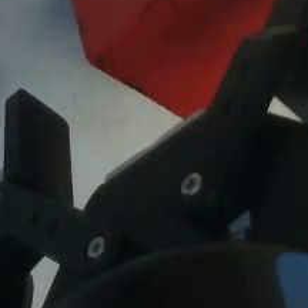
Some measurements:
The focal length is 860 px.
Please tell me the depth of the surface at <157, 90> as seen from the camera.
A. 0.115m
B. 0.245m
B.
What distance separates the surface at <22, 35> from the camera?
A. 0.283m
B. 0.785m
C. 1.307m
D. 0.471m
A.
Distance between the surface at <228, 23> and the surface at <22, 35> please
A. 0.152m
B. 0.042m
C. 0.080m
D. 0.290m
C.
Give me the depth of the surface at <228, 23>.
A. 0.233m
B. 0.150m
A.
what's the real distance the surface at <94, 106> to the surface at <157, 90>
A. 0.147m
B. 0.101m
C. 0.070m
C.
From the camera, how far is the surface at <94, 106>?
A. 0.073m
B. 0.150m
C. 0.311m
C.
